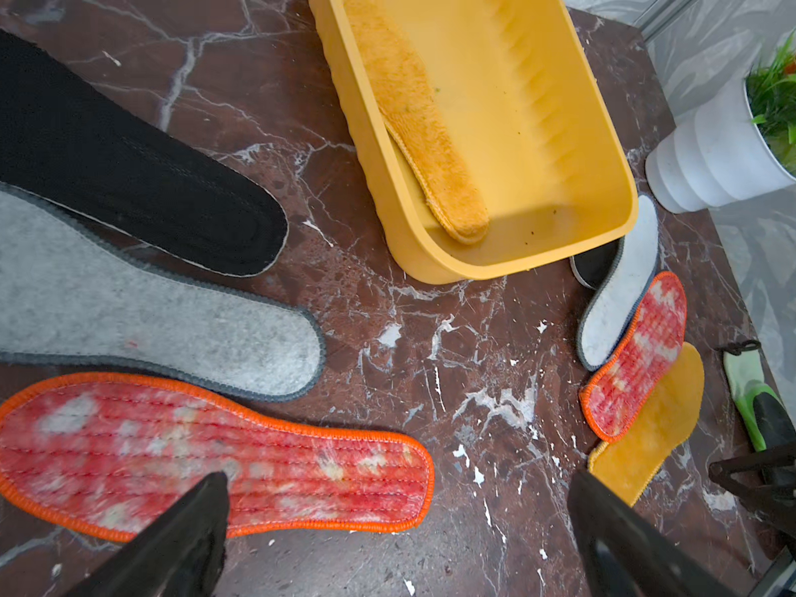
Query: Is the black insole near [104, 156] neither right of the centre nor in the exact middle of the photo?
A. yes B. no
Result: A.
Query: Would you disagree or agree with calling it a mistake to say the red-orange insole near [182, 457] is left of the gripper from the camera's view?
A. agree B. disagree
Result: B.
Query: If this photo were cropped to just its right half, would most of the red-orange insole near [182, 457] survive the crop?
A. no B. yes
Result: A.
Query: Suppose a toy car drives from the grey felt insole near [104, 291] straight to the photo's right side. Does it have to cross the middle of the photo?
A. yes B. no
Result: A.
